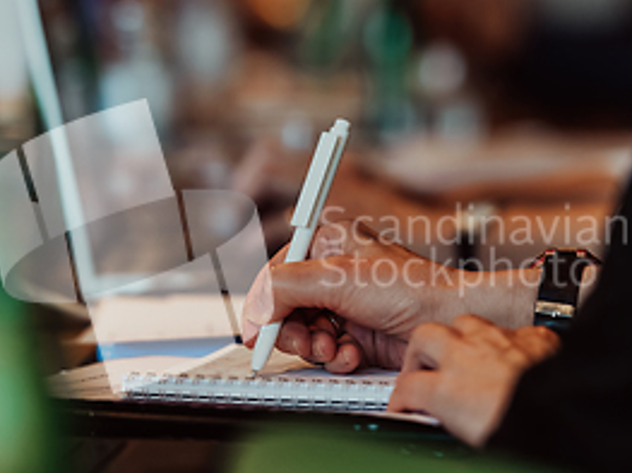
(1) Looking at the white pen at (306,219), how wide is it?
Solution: 0.5 inches
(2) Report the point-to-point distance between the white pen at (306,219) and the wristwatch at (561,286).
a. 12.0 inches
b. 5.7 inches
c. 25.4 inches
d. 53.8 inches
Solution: b
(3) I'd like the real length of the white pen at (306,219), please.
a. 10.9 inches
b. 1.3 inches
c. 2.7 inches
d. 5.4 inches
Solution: d
